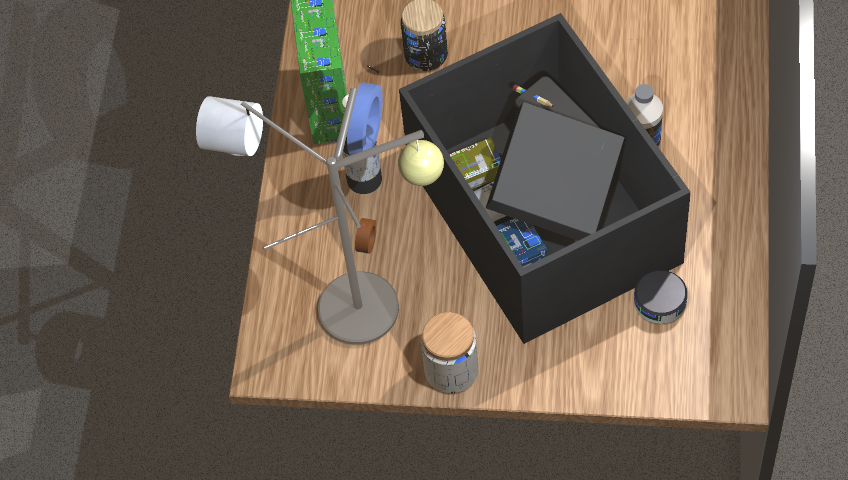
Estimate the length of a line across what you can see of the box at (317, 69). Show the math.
True size ~ 7.0 cm
Endpoints: (299, 72), (342, 66)
Size in the image = sqrt((342 - 299)**2 + (72 - 66)**2) = 43 px
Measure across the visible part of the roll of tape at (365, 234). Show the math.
True size ~ 4.9 cm
Endpoints: (363, 252), (368, 219)
Size in the image = sqrt((368 - 363)**2 + (252 - 219)**2) = 33 px
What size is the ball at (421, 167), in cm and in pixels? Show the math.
True size ~ 6.5 cm
Endpoints: (421, 140), (421, 185)
Size in the image = 185 - 140 = 45 px
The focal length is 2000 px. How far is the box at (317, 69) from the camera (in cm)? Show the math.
Depth = focal length * true size / size in the image = 2000 * 7.0 / 43 = 325.6 cm
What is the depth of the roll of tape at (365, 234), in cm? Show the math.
Depth = focal length * true size / size in the image = 2000 * 4.9 / 33 = 297.0 cm
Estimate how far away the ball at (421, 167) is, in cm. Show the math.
Depth = focal length * true size / size in the image = 2000 * 6.5 / 45 = 288.9 cm
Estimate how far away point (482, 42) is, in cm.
352.7
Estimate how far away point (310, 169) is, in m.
3.413
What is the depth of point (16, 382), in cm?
393.8
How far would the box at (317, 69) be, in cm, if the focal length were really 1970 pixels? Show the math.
Depth = focal length * true size / size in the image = 1970 * 7.0 / 43 = 320.7 cm
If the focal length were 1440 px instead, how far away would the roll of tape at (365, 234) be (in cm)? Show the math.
Depth = focal length * true size / size in the image = 1440 * 4.9 / 33 = 213.8 cm
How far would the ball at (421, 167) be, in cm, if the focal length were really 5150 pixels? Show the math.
Depth = focal length * true size / size in the image = 5150 * 6.5 / 45 = 743.9 cm
